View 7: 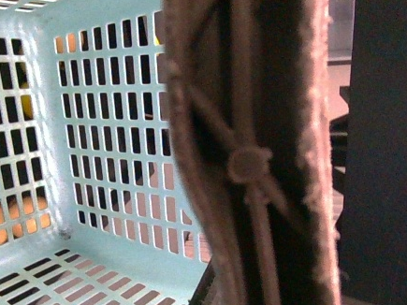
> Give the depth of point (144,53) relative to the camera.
272 millimetres.
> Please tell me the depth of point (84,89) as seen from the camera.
313 millimetres.
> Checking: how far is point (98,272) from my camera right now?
307 millimetres.
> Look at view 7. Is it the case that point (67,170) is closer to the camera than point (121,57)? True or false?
False.
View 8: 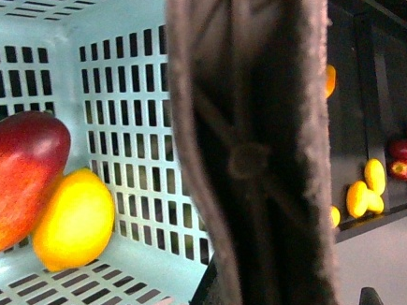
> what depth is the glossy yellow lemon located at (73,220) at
294 millimetres.
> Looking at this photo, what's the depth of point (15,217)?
253 millimetres.
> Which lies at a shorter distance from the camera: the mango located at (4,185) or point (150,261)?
The mango located at (4,185).
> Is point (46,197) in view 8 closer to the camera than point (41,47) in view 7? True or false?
True.
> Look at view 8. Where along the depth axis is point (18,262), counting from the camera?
306 millimetres.
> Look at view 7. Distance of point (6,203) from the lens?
290 millimetres.
